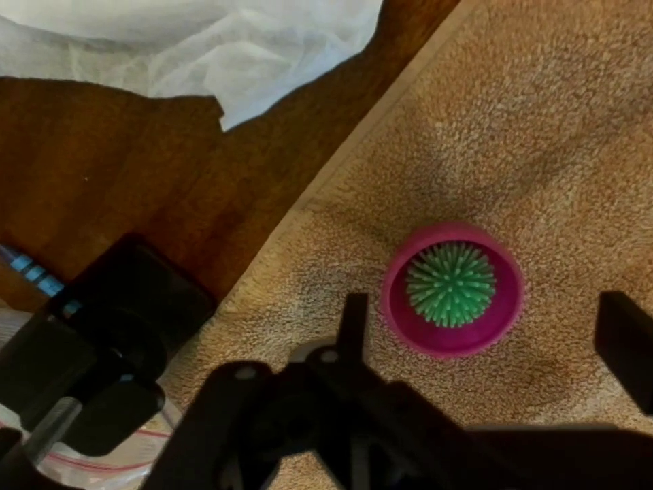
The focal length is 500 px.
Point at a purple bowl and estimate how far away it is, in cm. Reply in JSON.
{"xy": [452, 341], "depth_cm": 21.7}
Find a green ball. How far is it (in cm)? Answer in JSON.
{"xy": [450, 284], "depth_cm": 20.4}
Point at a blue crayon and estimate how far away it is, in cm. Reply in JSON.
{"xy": [35, 274], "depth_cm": 23.2}
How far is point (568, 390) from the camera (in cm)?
27.1
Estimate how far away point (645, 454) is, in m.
0.09
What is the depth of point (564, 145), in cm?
21.3
